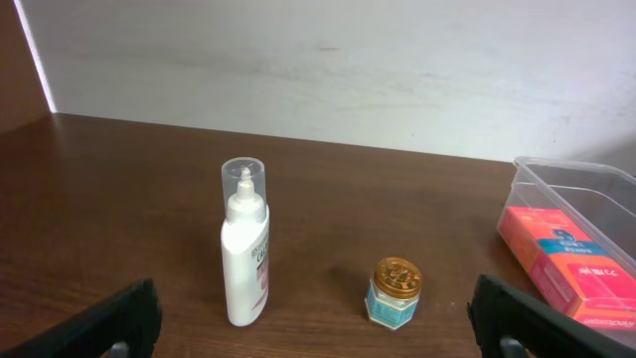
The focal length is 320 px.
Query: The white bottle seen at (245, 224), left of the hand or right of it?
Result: left
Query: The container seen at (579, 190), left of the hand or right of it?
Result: right
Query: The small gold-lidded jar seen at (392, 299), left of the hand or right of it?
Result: right
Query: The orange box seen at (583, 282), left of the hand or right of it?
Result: right
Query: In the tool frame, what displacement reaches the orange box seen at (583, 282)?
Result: right by 0.239 m, down by 0.139 m and forward by 0.148 m
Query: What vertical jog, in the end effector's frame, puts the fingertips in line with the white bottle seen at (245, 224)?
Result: down by 0.055 m
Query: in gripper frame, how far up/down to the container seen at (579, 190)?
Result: down by 0.114 m
